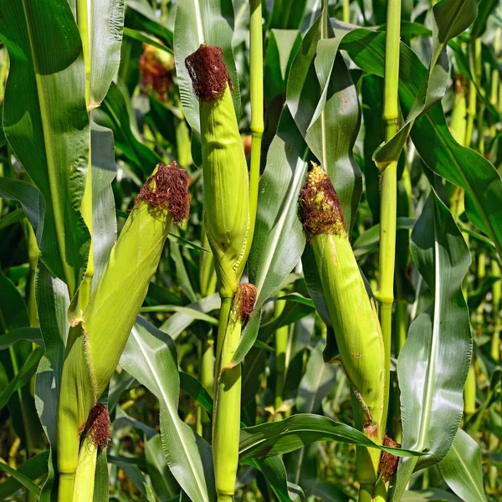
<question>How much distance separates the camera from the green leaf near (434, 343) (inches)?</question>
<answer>The depth is 47.3 in.</answer>
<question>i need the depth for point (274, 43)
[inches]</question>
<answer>The depth is 56.9 in.</answer>
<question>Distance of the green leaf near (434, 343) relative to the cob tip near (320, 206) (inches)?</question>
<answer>Approximately 9.6 in.</answer>
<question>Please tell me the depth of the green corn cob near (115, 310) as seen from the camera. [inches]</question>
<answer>Depth: 38.9 in.</answer>
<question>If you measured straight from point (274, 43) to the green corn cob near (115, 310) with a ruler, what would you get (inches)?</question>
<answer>Somewhere around 23.6 in.</answer>
